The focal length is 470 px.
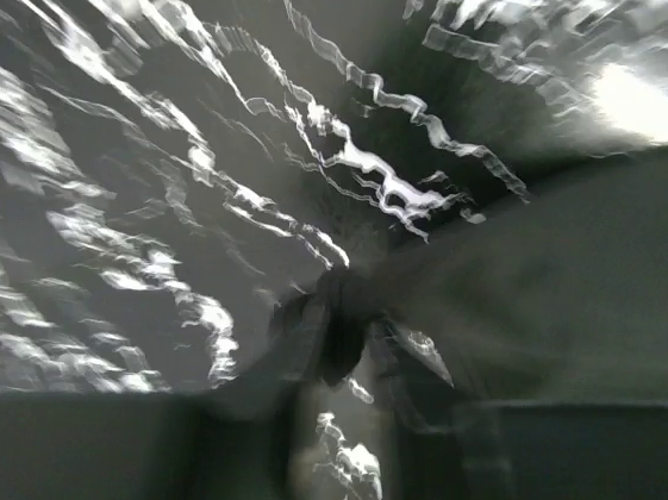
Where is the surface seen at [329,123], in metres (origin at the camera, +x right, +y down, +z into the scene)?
(-0.002, -0.069, 0.254)

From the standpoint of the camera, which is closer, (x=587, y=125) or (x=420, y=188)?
(x=587, y=125)

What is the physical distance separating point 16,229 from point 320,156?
257 mm

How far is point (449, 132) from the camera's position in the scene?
23.4 cm

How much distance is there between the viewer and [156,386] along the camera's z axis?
1.182 ft

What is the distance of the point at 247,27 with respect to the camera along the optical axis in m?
0.25

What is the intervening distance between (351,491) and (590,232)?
23.7 centimetres

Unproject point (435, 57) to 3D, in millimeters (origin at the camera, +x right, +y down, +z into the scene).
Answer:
(50, -94, 226)

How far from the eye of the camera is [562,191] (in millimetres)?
224

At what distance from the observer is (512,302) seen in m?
0.25

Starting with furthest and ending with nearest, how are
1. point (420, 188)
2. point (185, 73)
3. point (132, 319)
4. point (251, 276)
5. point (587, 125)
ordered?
point (132, 319) → point (251, 276) → point (185, 73) → point (420, 188) → point (587, 125)

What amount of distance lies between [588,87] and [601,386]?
158 mm

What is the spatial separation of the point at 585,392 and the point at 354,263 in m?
0.15

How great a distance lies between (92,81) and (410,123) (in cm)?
20.3

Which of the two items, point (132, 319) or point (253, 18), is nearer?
point (253, 18)

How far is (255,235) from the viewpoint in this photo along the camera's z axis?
0.29m

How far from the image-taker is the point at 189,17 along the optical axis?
263 mm

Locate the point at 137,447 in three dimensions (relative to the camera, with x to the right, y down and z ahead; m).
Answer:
(-0.014, 0.014, 0.033)

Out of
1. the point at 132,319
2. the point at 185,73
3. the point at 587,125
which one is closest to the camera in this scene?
the point at 587,125

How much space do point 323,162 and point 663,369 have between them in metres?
0.21

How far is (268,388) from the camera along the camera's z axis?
0.08 metres

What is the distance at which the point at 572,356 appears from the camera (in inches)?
9.83

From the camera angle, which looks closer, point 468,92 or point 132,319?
point 468,92
